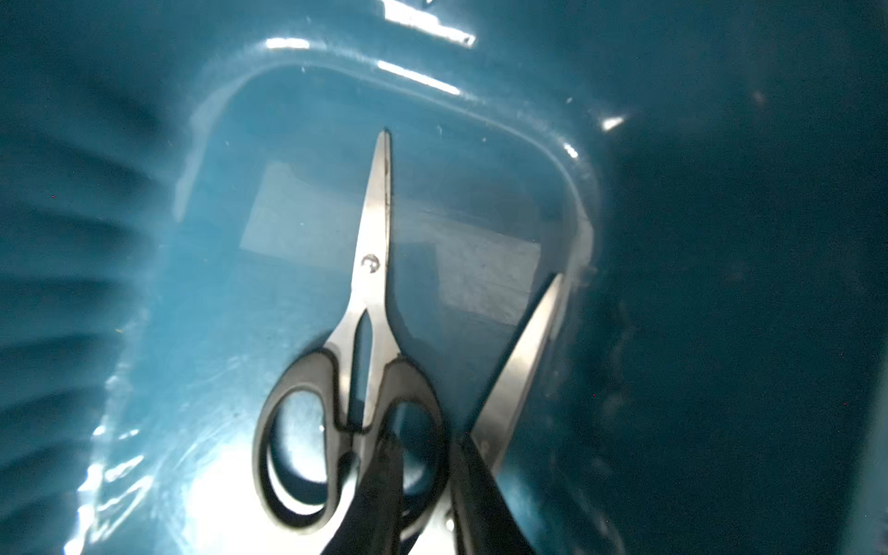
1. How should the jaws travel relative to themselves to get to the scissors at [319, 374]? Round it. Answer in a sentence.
Your fingertips get to the scissors at [319, 374] if you move the hand 3cm to the left, 2cm up and 1cm forward.
